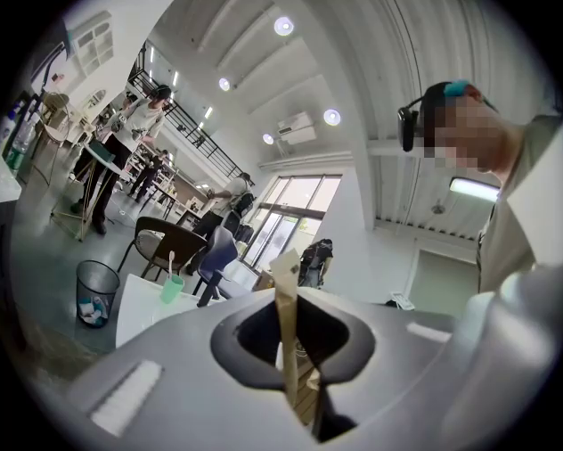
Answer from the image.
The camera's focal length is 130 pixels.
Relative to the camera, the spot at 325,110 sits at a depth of 3.4 metres.
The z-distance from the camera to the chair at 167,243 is 0.7 metres.
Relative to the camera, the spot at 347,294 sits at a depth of 2.3 metres.
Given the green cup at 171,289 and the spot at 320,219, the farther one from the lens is the spot at 320,219.
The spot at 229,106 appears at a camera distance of 4.3 metres.
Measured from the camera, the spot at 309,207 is 4.4 metres away.
